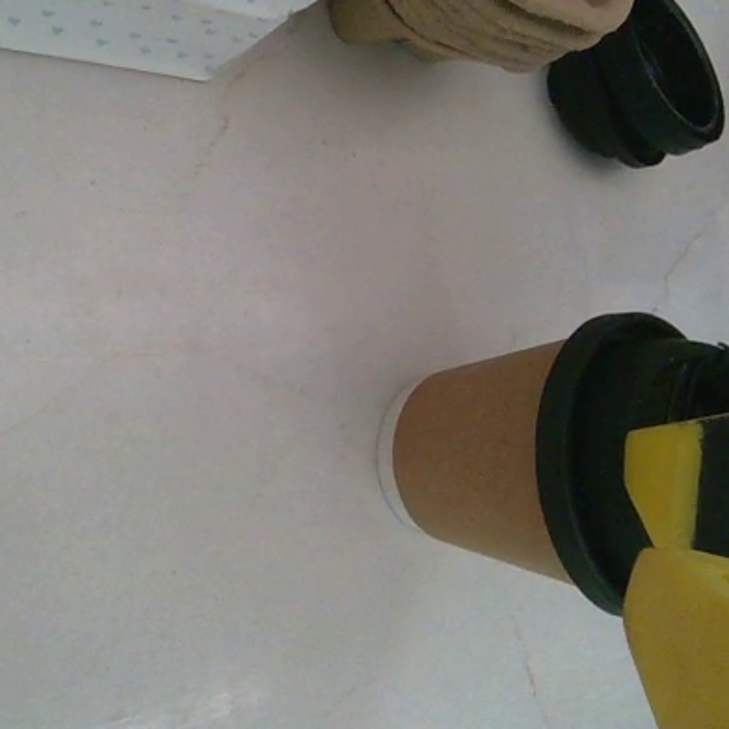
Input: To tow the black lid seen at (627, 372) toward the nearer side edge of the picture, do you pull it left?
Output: no
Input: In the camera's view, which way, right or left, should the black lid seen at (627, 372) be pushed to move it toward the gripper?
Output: left
